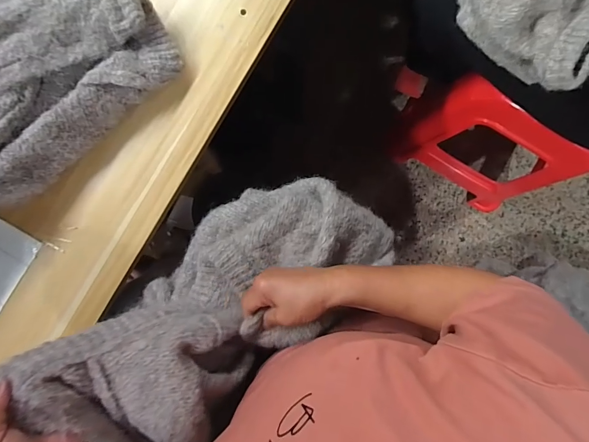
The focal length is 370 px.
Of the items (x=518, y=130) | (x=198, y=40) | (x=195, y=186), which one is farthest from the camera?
(x=195, y=186)

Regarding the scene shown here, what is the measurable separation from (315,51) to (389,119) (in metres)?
0.292

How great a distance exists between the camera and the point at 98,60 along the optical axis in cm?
38.8

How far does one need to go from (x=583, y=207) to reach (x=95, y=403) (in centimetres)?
131.7

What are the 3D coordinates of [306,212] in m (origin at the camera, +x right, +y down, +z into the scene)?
(0.015, -0.010, 0.427)

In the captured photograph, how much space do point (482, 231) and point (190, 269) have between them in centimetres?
96.4

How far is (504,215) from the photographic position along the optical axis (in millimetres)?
1109

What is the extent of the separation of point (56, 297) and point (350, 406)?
1.146 feet

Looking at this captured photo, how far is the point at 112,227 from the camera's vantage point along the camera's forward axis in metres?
0.432

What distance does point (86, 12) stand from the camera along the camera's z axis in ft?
1.221

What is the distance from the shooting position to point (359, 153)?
3.680ft

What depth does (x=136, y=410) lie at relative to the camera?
35.8 cm

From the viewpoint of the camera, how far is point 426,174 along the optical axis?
1106 mm

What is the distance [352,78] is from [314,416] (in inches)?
39.36

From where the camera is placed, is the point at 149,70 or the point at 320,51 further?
the point at 320,51

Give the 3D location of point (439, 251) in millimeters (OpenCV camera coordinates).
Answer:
(447, 95, 1115)

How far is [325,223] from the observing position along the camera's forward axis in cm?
41.1

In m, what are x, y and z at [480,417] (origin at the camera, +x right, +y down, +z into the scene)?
(0.108, 0.113, 0.210)

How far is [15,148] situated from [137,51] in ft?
0.499

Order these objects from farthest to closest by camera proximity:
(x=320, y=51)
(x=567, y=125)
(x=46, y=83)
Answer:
(x=320, y=51) → (x=567, y=125) → (x=46, y=83)

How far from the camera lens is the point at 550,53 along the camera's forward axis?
43.3 centimetres

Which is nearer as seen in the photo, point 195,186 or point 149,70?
point 149,70

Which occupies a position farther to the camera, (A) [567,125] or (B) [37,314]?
(A) [567,125]
